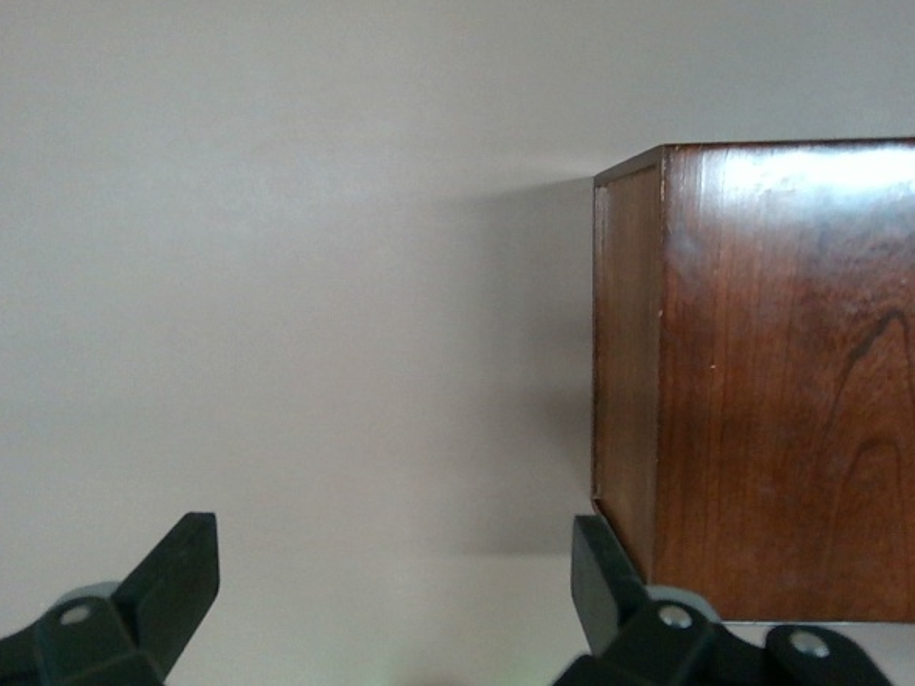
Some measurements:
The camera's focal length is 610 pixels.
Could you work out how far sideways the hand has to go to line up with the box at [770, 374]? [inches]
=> 9.6 in right.
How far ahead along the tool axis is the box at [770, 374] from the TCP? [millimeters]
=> 252 mm.
